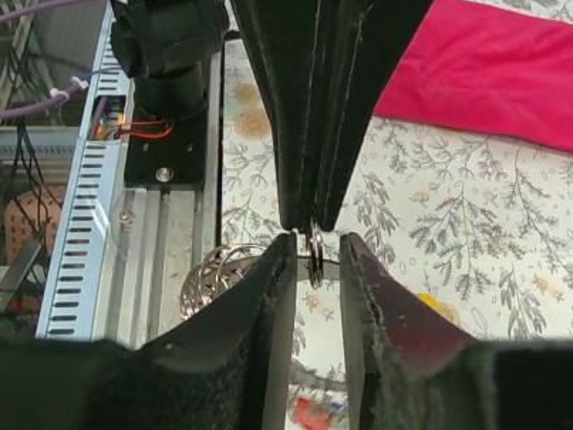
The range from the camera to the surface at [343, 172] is 13.4 cm.
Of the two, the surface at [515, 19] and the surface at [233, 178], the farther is the surface at [515, 19].
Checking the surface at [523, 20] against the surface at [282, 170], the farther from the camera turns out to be the surface at [523, 20].
